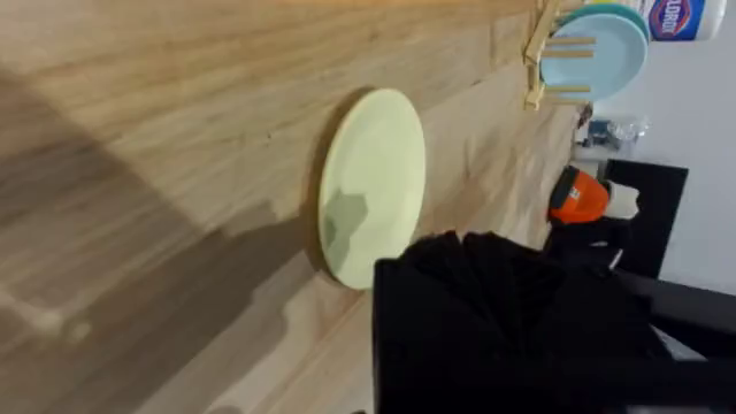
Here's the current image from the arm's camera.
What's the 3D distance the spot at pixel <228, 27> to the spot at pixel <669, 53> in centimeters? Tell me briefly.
About 248.1 cm, straight-line.
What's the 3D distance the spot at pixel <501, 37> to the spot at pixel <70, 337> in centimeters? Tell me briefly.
About 41.8 cm, straight-line.
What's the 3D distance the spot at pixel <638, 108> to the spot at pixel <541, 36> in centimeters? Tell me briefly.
About 202.2 cm, straight-line.
